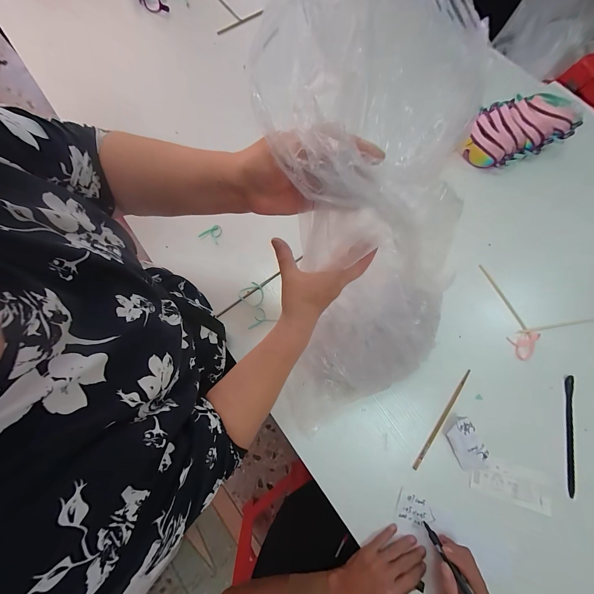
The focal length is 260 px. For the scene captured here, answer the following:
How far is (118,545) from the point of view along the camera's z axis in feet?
0.553

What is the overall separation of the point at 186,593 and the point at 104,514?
4.625 feet

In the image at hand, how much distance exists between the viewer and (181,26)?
3.083 feet

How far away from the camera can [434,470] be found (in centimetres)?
49.6

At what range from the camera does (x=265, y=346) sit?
349 millimetres

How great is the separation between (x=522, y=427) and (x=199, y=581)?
1.330 metres

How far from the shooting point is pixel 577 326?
56.2 centimetres

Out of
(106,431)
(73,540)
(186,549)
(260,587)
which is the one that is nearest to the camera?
(73,540)

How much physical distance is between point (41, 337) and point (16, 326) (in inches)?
0.57

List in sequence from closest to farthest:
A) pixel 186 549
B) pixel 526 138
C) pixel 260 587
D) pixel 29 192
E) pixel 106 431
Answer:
pixel 106 431 < pixel 29 192 < pixel 260 587 < pixel 526 138 < pixel 186 549

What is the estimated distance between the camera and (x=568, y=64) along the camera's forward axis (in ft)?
4.780

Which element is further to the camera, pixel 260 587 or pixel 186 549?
pixel 186 549

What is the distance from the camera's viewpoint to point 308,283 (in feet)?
1.072

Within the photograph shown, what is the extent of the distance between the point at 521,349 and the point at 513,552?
1.217 feet

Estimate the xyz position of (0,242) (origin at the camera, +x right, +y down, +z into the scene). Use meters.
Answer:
(-0.209, -0.038, 0.181)

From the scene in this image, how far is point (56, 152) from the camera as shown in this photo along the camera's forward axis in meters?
0.257

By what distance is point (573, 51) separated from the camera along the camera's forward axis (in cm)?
142.3

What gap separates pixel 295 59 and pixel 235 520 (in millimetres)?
1446

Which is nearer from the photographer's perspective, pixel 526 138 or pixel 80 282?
pixel 80 282

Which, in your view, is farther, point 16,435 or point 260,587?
point 260,587

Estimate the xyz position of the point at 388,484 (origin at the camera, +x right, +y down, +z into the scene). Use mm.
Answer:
(173, 357, 489)

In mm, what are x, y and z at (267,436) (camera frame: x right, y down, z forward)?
(-135, 638, 1177)

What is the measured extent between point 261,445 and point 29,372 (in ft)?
3.897
